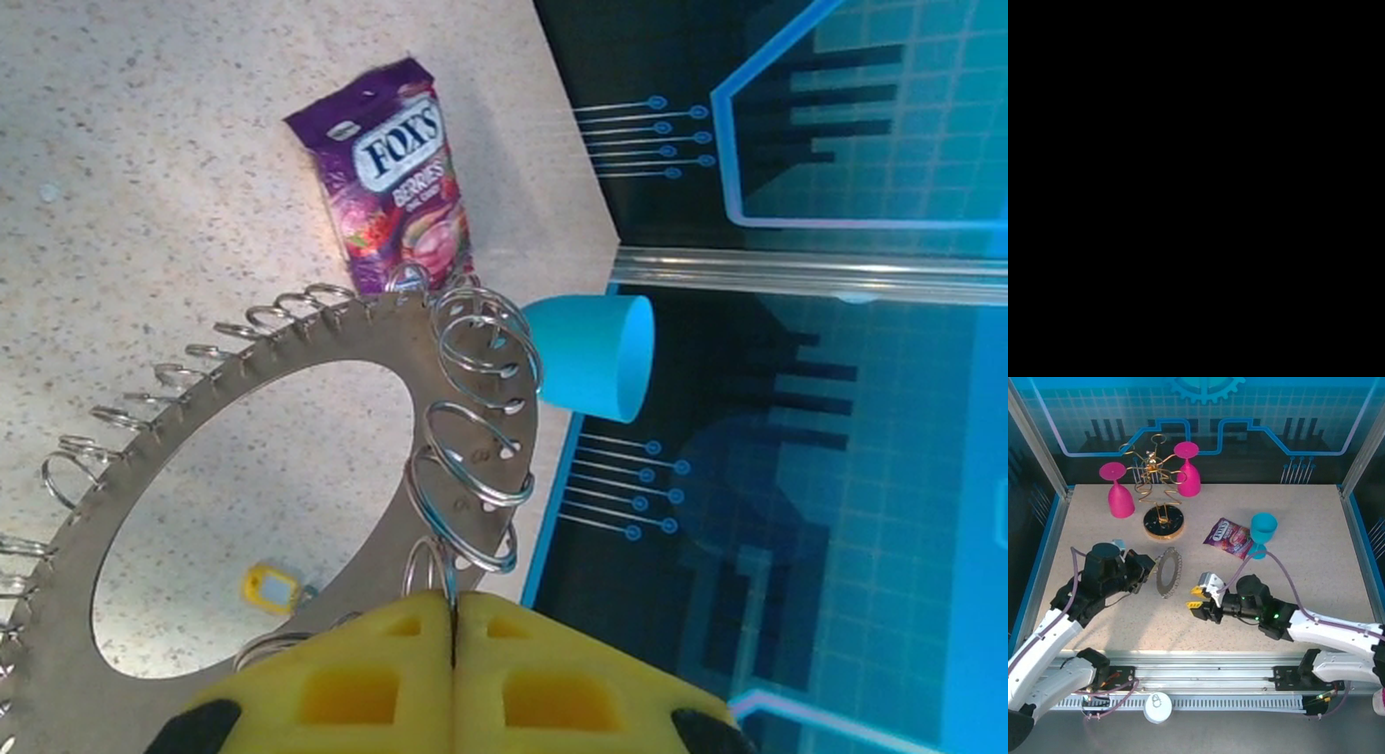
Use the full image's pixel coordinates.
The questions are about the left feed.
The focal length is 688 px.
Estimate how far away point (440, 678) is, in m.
0.068
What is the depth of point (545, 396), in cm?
45.5
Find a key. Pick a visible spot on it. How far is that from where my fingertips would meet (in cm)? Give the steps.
Where the fingertips would meet: pixel (454, 630), depth ≈ 9.3 cm
Key: pixel (273, 584), depth ≈ 41.7 cm
Forward = object depth − fingertip depth = 41.7 − 9.3 = 32.4 cm
Right of the fingertips ≈ -10.6 cm
Down from the fingertips ≈ 9.1 cm
Total distance = √(forward² + right² + down²) = √(32.4² + (-10.6)² + 9.1²) = 35.3 cm
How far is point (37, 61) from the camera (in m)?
0.265
